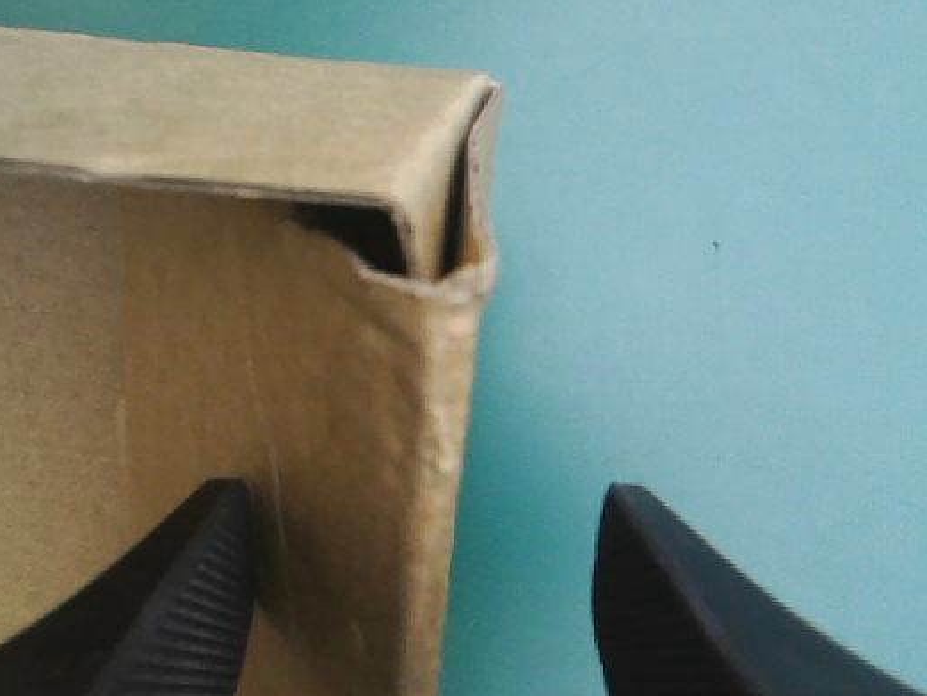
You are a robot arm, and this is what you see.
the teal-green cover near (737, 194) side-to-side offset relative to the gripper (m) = 0.089 right
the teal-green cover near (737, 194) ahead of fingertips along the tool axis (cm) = 14.2
